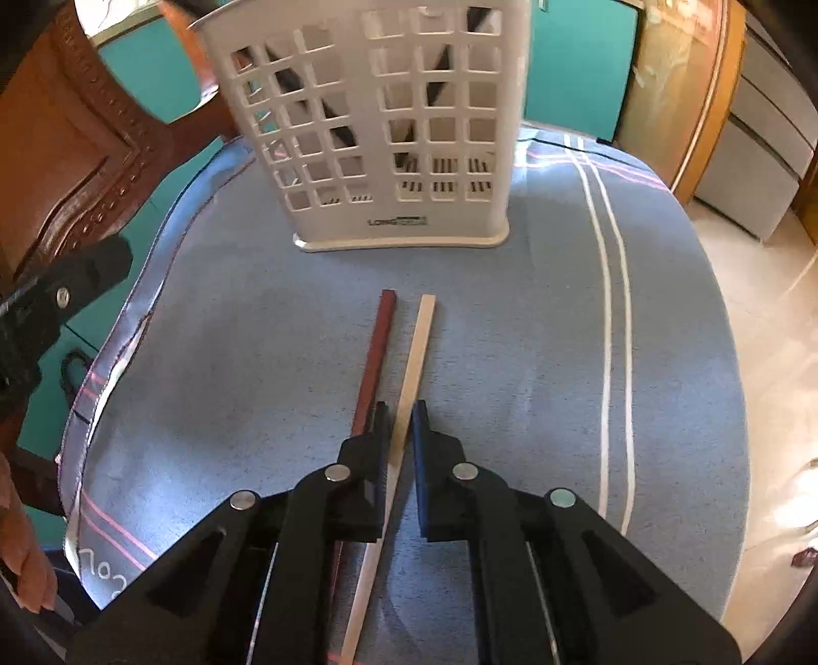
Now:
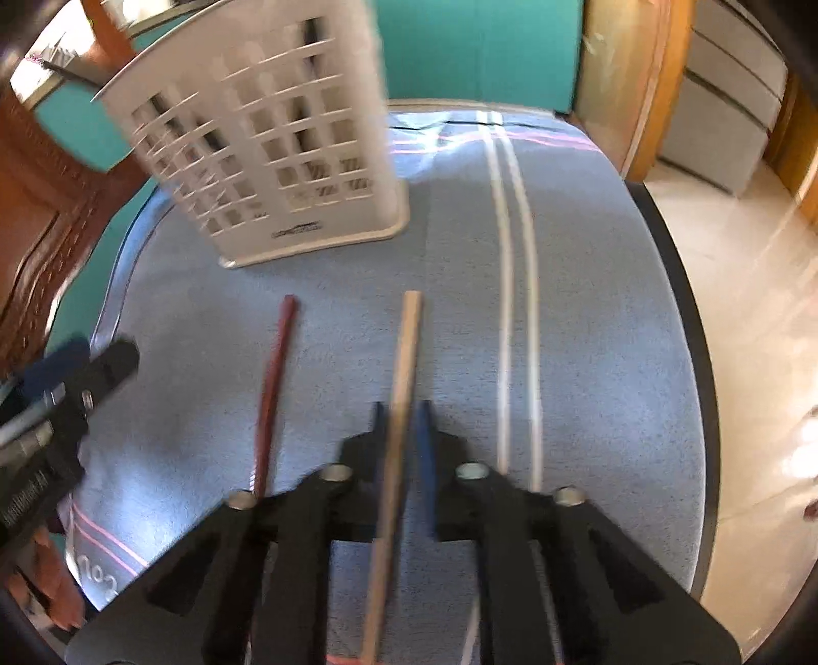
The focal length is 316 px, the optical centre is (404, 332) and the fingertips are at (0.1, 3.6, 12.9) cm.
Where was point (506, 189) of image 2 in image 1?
[600, 216]
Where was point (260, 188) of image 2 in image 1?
[372, 169]
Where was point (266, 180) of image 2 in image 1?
[383, 161]
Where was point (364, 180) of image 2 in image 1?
[486, 184]
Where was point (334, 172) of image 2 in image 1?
[461, 169]
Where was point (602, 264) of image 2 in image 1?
[679, 300]
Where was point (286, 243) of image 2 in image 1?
[381, 234]
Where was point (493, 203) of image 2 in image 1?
[592, 228]
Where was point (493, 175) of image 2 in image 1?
[588, 201]
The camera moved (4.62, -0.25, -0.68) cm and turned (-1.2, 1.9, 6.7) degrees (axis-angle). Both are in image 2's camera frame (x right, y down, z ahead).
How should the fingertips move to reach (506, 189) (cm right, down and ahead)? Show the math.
Match in image 1: (600, 216)
Lens distortion: too large to triangulate
Depth by eye ≈ 17.2 cm
Right of the camera ≈ 6.3 cm
Down from the camera ≈ -8.7 cm
From the fingertips = (right, down, depth) − fingertips = (6.3, -8.7, 17.2) − (0.1, 3.6, 12.9) = (6.2, -12.3, 4.3) cm
Between the fingers? no
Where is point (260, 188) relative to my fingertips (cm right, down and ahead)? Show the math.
Match in image 1: (372, 169)
Lens distortion: too large to triangulate
Depth by eye ≈ 14.0 cm
Right of the camera ≈ -7.5 cm
Down from the camera ≈ -7.5 cm
From the fingertips = (right, down, depth) − fingertips = (-7.5, -7.5, 14.0) − (0.1, 3.6, 12.9) = (-7.6, -11.1, 1.1) cm
Between the fingers? no
